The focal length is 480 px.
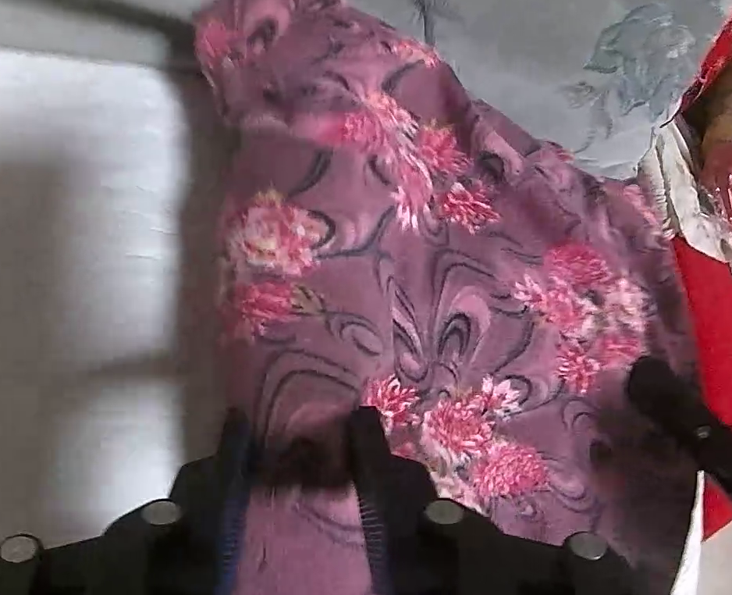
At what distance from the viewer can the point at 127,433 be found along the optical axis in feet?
0.544

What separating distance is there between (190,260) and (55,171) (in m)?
0.073

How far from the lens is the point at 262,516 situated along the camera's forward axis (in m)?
0.118

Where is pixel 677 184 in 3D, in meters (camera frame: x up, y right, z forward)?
(0.174, 0.499, 0.633)

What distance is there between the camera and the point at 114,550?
59mm

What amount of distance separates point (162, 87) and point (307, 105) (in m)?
0.102

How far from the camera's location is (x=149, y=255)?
188mm

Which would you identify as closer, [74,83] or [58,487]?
[58,487]

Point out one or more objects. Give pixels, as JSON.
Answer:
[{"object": "floral purple garment", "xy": [404, 271]}]

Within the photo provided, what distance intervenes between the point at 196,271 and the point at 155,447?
0.254 feet

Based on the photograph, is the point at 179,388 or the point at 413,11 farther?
the point at 413,11

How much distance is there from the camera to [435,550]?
0.071 m

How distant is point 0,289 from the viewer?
0.145 m

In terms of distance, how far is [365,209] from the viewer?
15.2 centimetres

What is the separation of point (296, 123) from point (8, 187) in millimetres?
123

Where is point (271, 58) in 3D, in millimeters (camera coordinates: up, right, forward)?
(93, -34, 169)

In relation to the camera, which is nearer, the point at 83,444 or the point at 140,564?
the point at 140,564

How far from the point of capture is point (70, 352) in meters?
0.161
